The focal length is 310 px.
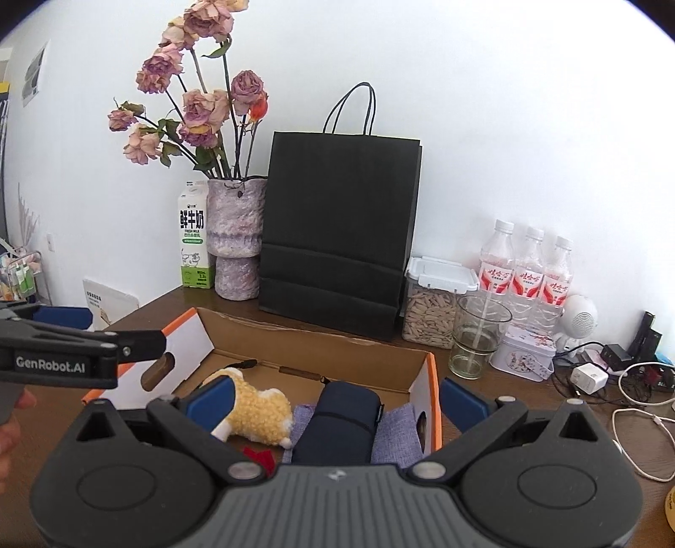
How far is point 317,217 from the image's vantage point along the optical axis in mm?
496

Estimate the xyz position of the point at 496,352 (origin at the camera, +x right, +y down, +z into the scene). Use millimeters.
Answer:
(256, 78, 460)

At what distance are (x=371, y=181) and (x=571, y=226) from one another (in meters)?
0.386

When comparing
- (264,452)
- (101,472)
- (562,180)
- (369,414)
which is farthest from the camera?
(562,180)

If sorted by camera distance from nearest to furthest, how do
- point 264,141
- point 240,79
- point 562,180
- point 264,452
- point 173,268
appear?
point 264,452 → point 240,79 → point 562,180 → point 264,141 → point 173,268

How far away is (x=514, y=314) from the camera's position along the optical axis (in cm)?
50.0

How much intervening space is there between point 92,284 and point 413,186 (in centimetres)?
123.1

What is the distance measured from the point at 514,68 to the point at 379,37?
258 millimetres

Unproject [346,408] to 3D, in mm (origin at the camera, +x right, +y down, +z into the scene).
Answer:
(8, 109, 319)

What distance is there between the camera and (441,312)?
1.597 ft

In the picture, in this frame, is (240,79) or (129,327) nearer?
(240,79)

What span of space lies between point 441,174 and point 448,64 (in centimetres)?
21.8

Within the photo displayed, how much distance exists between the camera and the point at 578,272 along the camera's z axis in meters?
0.475

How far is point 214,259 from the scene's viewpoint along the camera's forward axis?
644 millimetres

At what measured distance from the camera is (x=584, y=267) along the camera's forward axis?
18.39 inches

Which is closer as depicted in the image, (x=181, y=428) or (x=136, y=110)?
(x=181, y=428)

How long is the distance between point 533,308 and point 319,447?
446 millimetres

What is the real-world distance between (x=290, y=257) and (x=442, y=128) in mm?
359

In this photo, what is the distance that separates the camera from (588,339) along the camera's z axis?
48.1 centimetres

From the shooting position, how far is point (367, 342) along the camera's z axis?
38.3 cm

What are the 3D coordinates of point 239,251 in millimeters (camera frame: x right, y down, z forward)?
(-183, -98, 554)

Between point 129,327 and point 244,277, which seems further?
point 244,277

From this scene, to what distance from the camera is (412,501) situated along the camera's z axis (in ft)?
0.153
